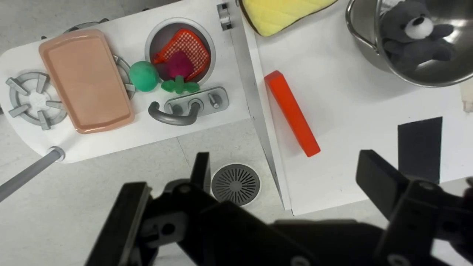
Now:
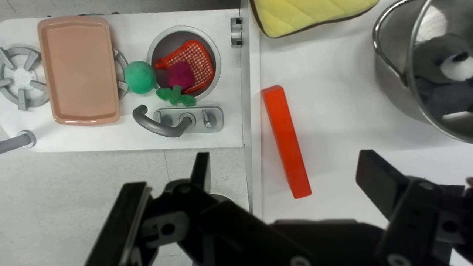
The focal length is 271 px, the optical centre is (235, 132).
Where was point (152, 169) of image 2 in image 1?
[169, 154]
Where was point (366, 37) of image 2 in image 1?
[341, 15]
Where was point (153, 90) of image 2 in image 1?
[158, 84]
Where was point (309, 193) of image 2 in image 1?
[319, 150]
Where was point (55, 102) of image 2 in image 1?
[73, 116]
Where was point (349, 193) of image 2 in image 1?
[351, 142]
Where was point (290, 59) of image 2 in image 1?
[282, 46]
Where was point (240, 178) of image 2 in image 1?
[252, 145]
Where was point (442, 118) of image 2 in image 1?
[417, 67]
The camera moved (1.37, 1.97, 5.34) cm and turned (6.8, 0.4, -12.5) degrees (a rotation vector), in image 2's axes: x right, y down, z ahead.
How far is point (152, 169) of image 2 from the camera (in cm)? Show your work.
In image 1: (169, 154)
Lens distortion: small
Without the rotation = (169, 154) rotated by (-6.8, -0.4, 12.5) degrees = (159, 171)
Shift in x = 159 − 152 = 7 px, too small to triangulate
Depth ≈ 112.2 cm
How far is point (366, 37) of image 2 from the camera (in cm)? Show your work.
In image 1: (341, 15)
Lens distortion: small
Without the rotation = (341, 15) rotated by (-6.8, -0.4, 12.5) degrees = (353, 76)
Shift in y = 76 − 37 = 39 px
Pixels from centre = 76 − 132 = -56 px
Depth = (focal length × move down − pixels from centre × move ahead) ÷ shift = (271 × 1.97 − (-56) × 5.34) ÷ 39 = (533.87 − (-299.04)) ÷ 39 = 832.91 ÷ 39 = 21.4 cm
